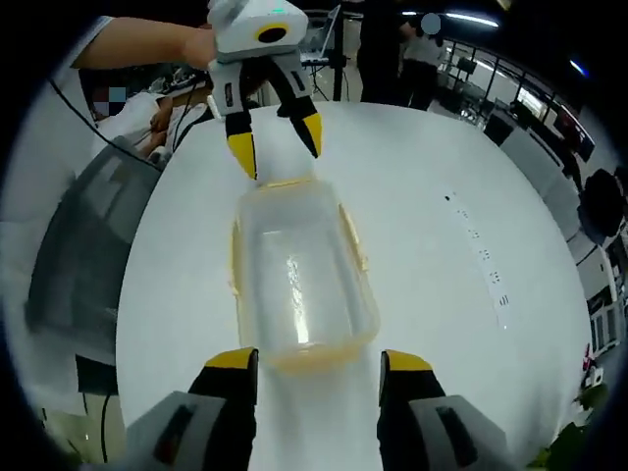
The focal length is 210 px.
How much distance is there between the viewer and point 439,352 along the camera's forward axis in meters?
0.19

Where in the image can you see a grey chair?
(83, 245)

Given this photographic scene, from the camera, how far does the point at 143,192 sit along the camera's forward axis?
339mm

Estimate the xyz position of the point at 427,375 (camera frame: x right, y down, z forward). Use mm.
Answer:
(50, 56, 70)

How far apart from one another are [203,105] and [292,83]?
3.542 feet

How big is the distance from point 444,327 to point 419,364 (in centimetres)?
17.1

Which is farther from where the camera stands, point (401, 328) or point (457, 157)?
point (457, 157)

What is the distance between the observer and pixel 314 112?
0.18m

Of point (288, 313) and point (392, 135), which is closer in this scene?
point (288, 313)

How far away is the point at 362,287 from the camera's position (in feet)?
0.76

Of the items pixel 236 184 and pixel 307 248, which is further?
pixel 236 184

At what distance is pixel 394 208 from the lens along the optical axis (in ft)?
0.99

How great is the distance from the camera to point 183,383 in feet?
0.56

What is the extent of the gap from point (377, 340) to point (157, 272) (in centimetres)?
31.5

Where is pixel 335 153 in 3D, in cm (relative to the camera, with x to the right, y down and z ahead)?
(3.9, -19.4, 37.8)

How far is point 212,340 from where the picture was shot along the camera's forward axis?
0.20 metres

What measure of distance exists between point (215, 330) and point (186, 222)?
7.41 inches

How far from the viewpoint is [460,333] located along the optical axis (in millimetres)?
199
